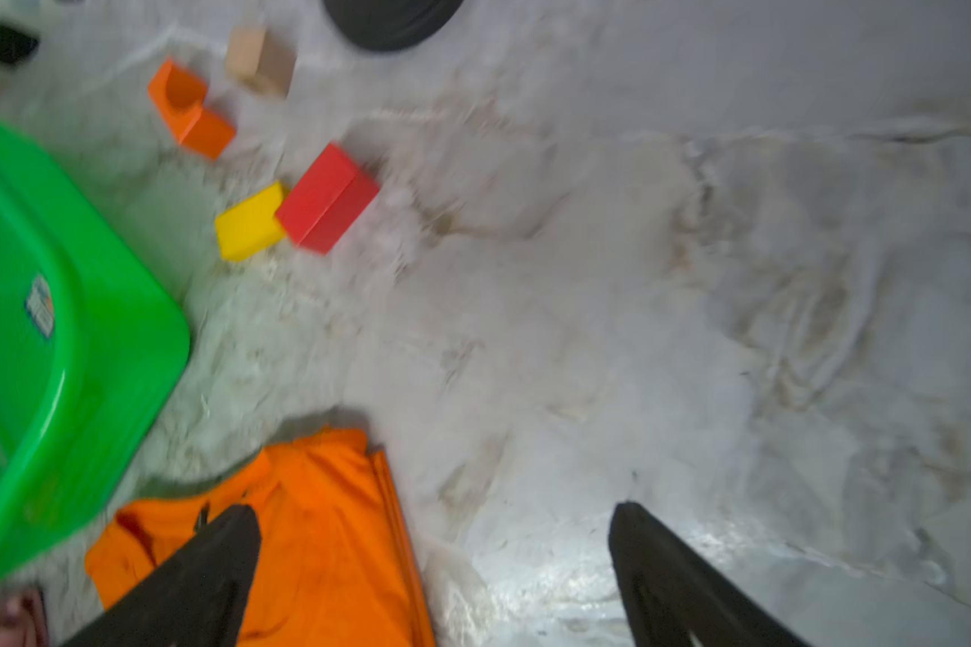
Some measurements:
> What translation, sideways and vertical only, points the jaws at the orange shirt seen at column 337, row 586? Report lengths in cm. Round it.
6 left, then 14 down
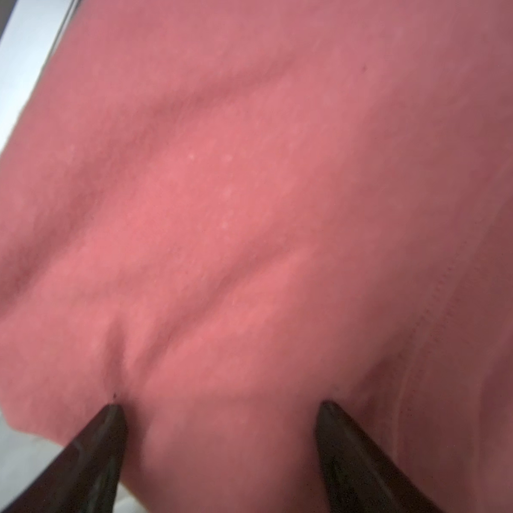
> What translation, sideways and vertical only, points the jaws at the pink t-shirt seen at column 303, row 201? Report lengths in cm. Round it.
2 right, then 6 up
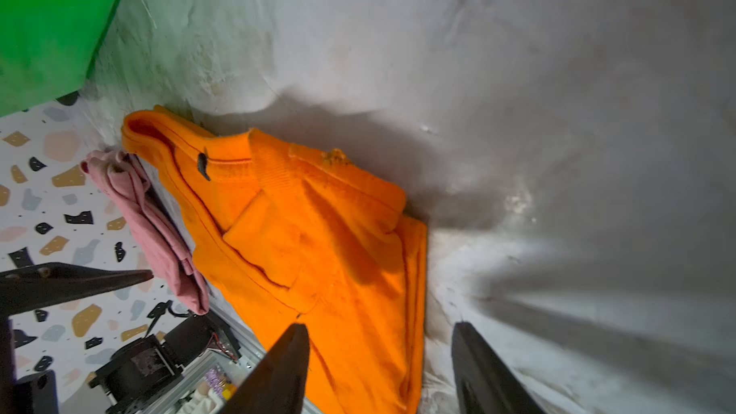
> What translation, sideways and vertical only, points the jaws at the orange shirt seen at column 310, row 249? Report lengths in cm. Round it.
3 left, then 1 up
